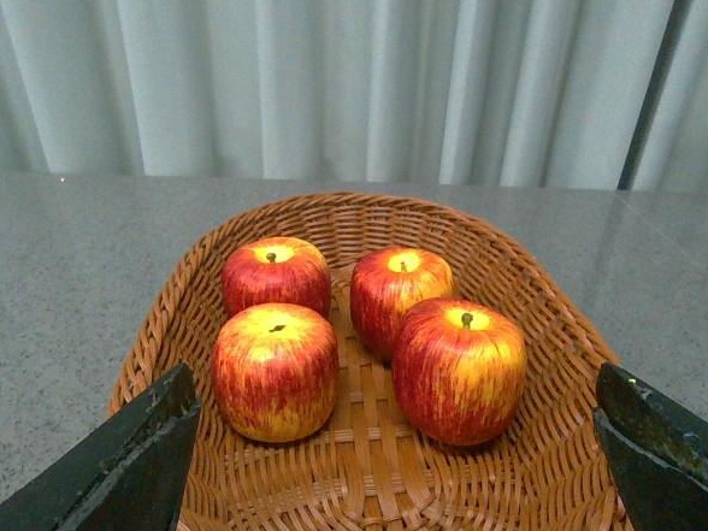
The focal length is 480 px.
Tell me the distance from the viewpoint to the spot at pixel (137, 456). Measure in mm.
73 mm.
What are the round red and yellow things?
Apples
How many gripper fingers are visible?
There are two gripper fingers visible.
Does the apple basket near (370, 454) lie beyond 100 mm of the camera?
Yes.
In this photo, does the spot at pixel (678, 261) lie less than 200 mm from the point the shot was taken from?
No.
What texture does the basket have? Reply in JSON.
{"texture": "woven"}
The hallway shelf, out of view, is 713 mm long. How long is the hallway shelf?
The hallway shelf is 713 mm long.
